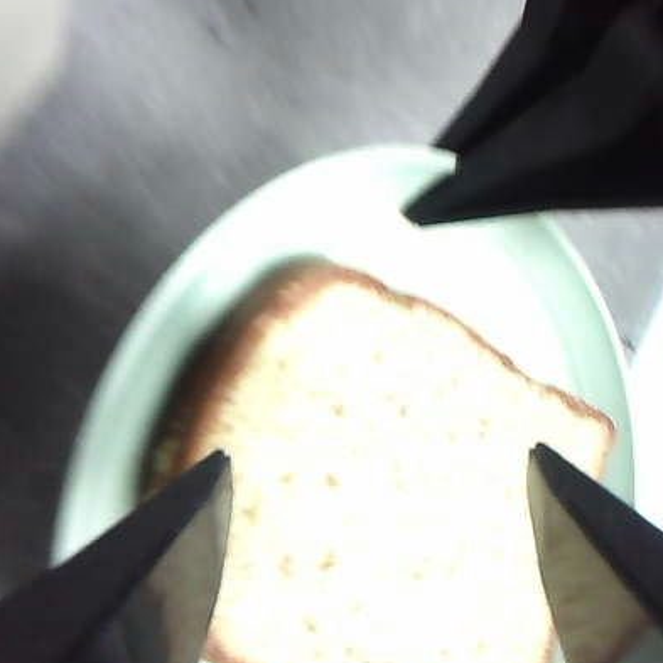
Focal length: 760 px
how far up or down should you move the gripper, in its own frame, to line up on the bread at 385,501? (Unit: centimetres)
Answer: 4 down
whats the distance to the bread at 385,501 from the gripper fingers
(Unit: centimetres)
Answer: 7
